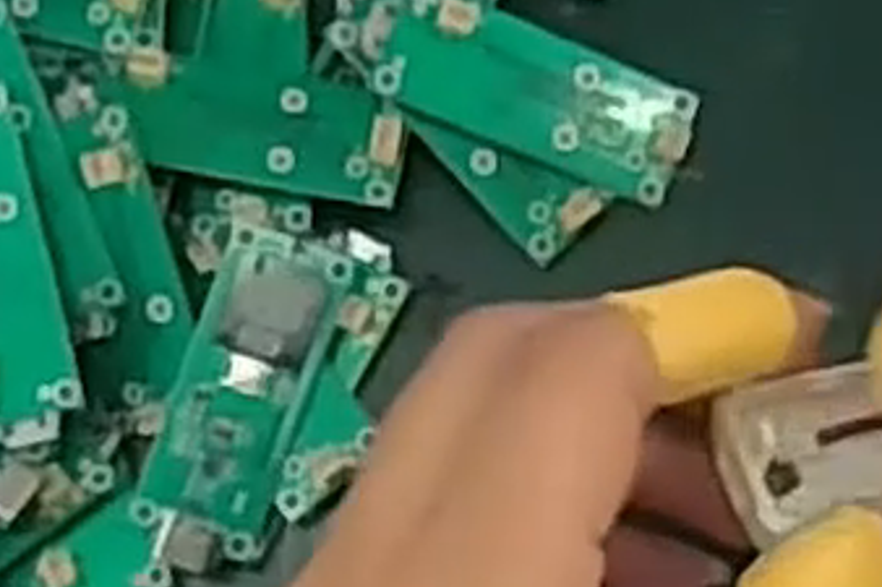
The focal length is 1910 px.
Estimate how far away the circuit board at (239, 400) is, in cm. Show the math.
Opposite edges: (290, 236), (180, 568)
True size ≈ 5.1 cm
Size in the image = √((290 - 180)² + (568 - 236)²) = 350 px
Depth = focal length × true size / size in the image = 1910 × 5.1 / 350 = 27.8 cm
